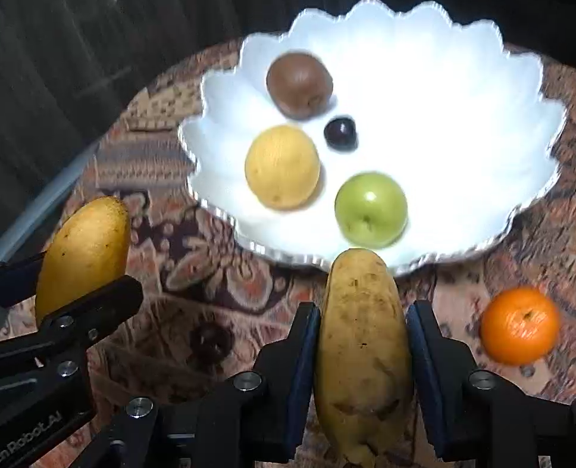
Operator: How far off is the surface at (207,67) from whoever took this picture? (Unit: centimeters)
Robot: 42.7 centimeters
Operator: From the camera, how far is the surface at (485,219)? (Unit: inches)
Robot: 8.1 inches
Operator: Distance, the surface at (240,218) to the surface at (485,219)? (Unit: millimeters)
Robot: 157 millimeters
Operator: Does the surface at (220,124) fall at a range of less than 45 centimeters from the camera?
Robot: Yes
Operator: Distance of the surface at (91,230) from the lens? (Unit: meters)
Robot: 0.150 meters
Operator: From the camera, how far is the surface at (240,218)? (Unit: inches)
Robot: 9.4 inches
